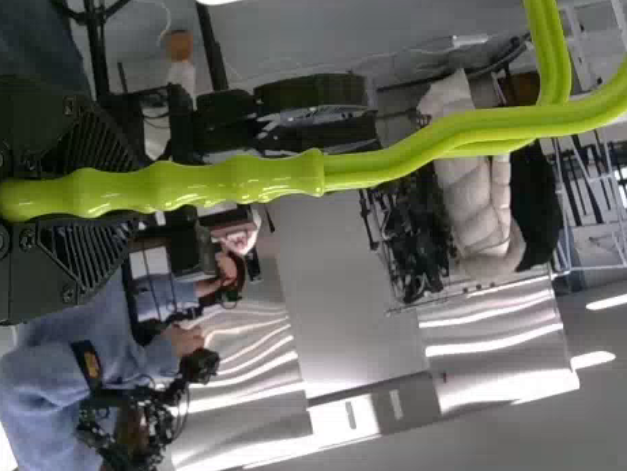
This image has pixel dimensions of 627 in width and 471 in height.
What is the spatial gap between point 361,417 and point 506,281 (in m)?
1.405

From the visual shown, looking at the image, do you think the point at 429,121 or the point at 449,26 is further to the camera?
the point at 429,121

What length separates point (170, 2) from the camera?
2046mm

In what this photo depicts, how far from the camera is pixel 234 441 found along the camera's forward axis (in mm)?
3860

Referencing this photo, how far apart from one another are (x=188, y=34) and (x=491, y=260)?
227.9 cm

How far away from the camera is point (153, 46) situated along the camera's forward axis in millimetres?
2385

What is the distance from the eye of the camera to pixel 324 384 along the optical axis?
16.580ft

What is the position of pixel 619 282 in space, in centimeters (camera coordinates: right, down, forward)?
(483.3, 73.6, 857.6)

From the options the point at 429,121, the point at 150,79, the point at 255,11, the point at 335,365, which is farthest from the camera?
the point at 335,365

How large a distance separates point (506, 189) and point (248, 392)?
2.231 meters

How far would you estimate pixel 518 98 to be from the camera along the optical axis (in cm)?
379.2

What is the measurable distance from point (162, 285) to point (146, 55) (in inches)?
63.75

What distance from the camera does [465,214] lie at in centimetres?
342.2

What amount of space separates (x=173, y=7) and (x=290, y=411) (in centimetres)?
282.9

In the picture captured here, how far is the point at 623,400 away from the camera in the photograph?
14.036 feet

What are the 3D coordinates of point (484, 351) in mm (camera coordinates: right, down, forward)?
(1211, 820, 3871)

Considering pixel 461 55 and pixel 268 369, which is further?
pixel 268 369

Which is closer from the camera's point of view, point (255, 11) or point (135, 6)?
point (135, 6)

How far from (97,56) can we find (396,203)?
240.8 cm

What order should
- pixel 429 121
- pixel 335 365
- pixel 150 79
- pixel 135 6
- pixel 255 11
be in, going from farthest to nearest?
pixel 335 365, pixel 429 121, pixel 150 79, pixel 255 11, pixel 135 6

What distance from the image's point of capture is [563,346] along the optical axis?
3.876 m

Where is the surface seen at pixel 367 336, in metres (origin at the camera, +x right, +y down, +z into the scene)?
(0.498, 0.930, 5.025)

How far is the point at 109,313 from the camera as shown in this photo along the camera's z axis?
3.643ft
